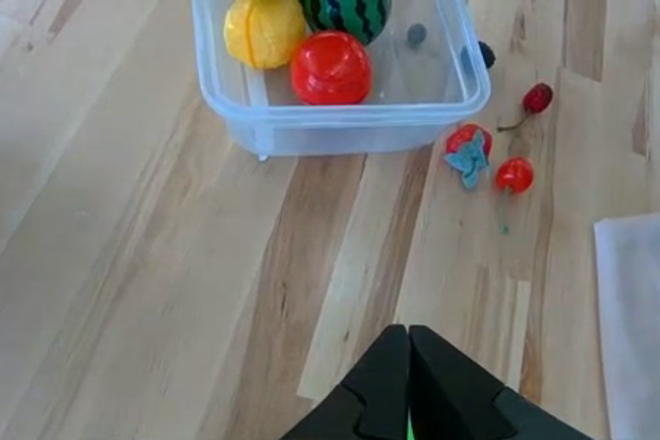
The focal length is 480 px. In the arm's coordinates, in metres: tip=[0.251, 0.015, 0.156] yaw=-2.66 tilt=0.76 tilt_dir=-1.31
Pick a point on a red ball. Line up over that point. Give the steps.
Red ball: pixel (331, 65)
Spot straight below the gripper: (329, 415)
Gap right in the picture ~ -0.011 m
Gap up in the picture ~ 0.210 m
Picture right, in the arm's axes = (cos(yaw), sin(yaw)) = (cos(-2.66), sin(-2.66)) = (-0.886, -0.463)
Picture up, in the arm's axes = (-sin(yaw), cos(yaw)) = (0.463, -0.886)
Move = gap right * picture right + gap up * picture up = -0.011 * (-0.886, -0.463) + 0.210 * (0.463, -0.886) = (0.107, -0.181) m
Goal = tip + move = (0.251, 0.015) + (0.107, -0.181) = (0.358, -0.166) m
Length of the move = sqrt(0.107**2 + (-0.181)**2) = 0.210 m
Already lined up (within 0.02 m)? 0.210 >= 0.02, so no
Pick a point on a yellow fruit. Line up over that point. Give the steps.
Yellow fruit: pixel (267, 27)
Spot straight below the gripper: (329, 415)
Gap right in the picture ~ -0.054 m
Gap up in the picture ~ 0.235 m
Picture right, in the arm's axes = (cos(yaw), sin(yaw)) = (cos(-2.66), sin(-2.66)) = (-0.886, -0.463)
Picture up, in the arm's axes = (-sin(yaw), cos(yaw)) = (0.463, -0.886)
Move = gap right * picture right + gap up * picture up = -0.054 * (-0.886, -0.463) + 0.235 * (0.463, -0.886) = (0.157, -0.183) m
Goal = tip + move = (0.251, 0.015) + (0.157, -0.183) = (0.408, -0.168) m
Length of the move = sqrt(0.157**2 + (-0.183)**2) = 0.241 m
Already lined up (within 0.02 m)? 0.241 >= 0.02, so no
